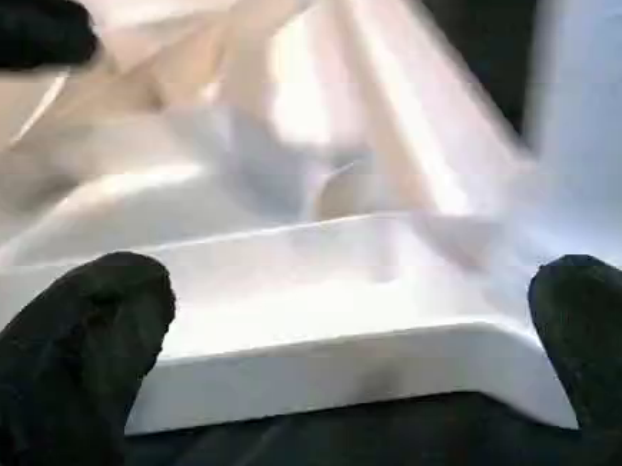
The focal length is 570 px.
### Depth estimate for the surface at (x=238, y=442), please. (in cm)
Around 17.7 cm.

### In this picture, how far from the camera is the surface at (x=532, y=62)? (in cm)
Its depth is about 37.5 cm.

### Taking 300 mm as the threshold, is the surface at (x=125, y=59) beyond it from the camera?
yes

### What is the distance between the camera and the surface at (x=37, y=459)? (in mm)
Somewhere near 61 mm.

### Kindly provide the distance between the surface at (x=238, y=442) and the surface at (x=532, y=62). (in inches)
I get 12.5 in.

